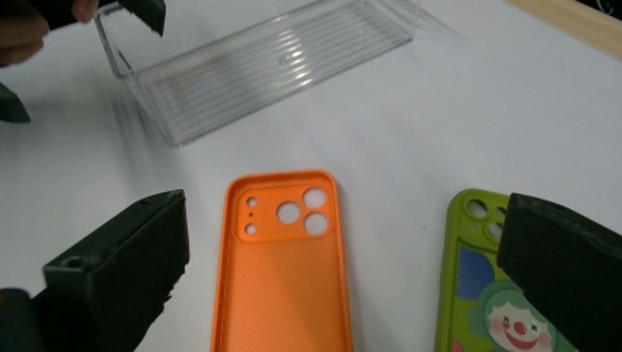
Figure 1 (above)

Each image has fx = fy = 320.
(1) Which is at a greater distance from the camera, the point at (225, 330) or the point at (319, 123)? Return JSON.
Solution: {"answer": "point at (319, 123)"}
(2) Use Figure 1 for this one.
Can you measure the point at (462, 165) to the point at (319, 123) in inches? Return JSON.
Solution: {"answer_in": 4.5}
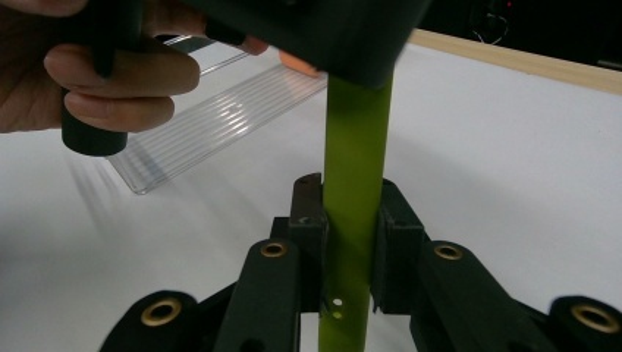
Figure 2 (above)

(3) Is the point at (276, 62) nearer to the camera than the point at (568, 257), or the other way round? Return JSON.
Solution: {"answer": "point at (568, 257)"}
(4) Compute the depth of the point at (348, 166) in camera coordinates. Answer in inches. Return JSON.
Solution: {"answer_in": 3.0}
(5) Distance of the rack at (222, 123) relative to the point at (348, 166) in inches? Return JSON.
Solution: {"answer_in": 11.0}
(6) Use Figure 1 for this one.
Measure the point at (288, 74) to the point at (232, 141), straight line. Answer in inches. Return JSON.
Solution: {"answer_in": 3.5}
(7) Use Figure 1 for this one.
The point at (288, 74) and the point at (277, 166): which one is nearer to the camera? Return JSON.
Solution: {"answer": "point at (277, 166)"}
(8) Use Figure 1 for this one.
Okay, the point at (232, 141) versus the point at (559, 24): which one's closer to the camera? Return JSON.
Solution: {"answer": "point at (232, 141)"}
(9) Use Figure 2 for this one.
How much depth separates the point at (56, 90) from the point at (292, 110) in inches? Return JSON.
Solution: {"answer_in": 7.5}
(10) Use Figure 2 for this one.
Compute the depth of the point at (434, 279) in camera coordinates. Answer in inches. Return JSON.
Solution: {"answer_in": 2.4}
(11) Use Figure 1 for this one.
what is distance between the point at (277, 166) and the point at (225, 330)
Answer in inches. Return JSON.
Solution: {"answer_in": 4.6}
